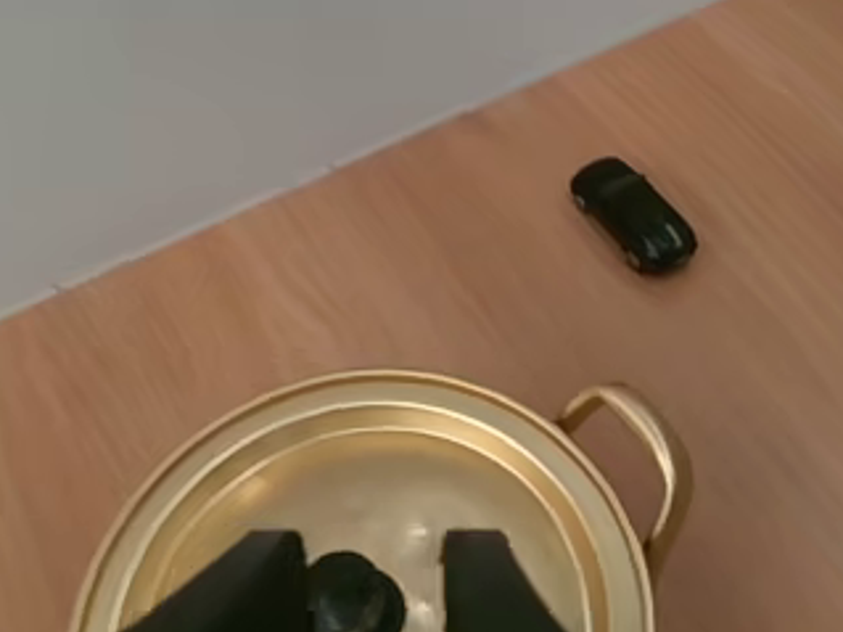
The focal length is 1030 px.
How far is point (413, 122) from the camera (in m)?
0.50
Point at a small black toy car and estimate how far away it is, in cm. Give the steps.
Position in the image: (617, 197)
Opposite edges: (610, 238), (657, 192)
Apparent size = √((657 - 610)² + (238 - 192)²) = 66 px
Physical size ≈ 2.9 cm
Distance from the camera = focal length × physical size / apparent size = 1030 × 2.9 / 66 = 45.3 cm
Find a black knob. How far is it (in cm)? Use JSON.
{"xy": [358, 612], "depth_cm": 27.8}
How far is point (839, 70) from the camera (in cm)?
50.6
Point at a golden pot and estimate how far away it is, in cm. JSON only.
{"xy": [366, 461], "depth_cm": 32.3}
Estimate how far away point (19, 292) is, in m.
0.46
